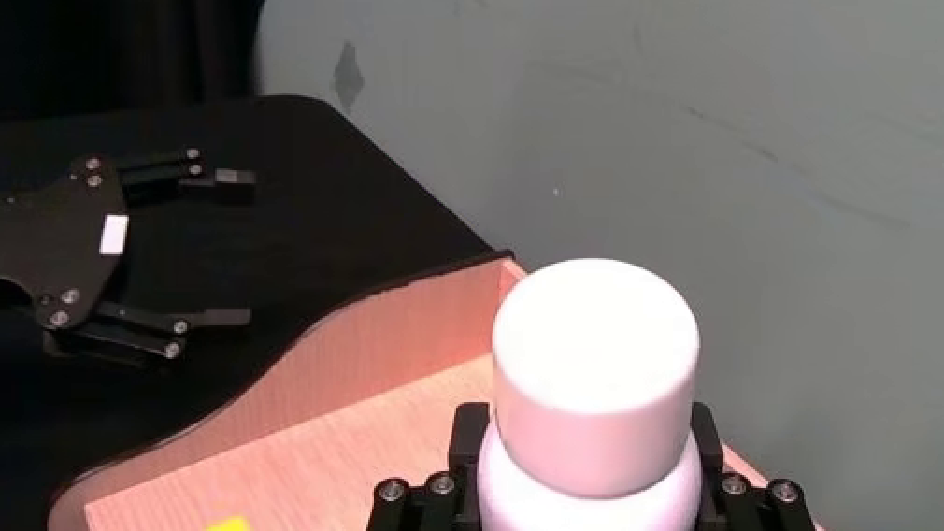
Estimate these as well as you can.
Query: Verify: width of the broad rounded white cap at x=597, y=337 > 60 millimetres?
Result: no
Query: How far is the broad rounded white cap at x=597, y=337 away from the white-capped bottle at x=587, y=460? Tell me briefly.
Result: Straight line: 20 millimetres.
